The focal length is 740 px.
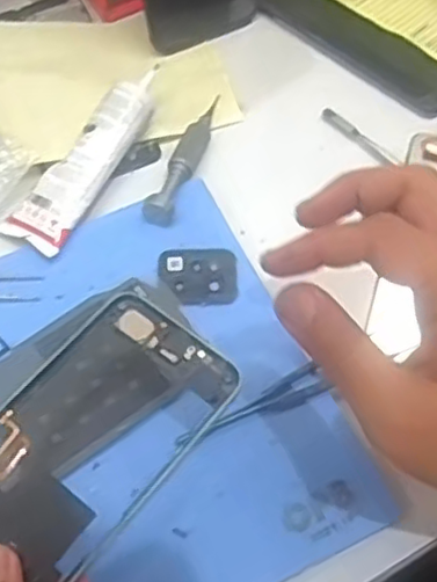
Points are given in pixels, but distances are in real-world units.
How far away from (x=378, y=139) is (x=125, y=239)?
170mm

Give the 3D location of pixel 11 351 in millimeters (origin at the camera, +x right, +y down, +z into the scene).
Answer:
(-108, 32, 388)

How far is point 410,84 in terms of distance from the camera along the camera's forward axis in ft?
1.608

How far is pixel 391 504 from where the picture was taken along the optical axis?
35.1 cm

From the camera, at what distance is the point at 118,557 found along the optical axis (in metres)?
0.330

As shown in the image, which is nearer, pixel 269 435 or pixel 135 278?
pixel 269 435

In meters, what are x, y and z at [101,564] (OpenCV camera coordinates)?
(-0.052, 0.121, 0.326)

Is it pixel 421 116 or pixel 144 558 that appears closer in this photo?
pixel 144 558

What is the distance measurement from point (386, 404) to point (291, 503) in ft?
0.318

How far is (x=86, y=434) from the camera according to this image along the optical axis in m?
0.360

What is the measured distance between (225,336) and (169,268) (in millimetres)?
51

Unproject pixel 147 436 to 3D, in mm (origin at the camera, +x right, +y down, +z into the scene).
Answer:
(-35, 72, 366)

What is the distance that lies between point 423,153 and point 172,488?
0.254 meters

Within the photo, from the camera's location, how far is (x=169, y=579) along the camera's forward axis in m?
0.330

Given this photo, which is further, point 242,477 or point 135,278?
point 135,278

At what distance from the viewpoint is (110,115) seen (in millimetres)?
433

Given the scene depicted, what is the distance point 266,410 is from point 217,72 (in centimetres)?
24.0

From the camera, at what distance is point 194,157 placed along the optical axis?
1.454 feet

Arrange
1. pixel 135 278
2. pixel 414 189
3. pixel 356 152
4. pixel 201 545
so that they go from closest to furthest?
1. pixel 414 189
2. pixel 201 545
3. pixel 135 278
4. pixel 356 152

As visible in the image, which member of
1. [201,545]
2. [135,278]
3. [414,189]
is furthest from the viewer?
[135,278]

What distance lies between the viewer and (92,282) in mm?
406

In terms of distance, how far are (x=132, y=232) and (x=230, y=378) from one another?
12.9 cm

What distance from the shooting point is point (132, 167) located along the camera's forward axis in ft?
1.501
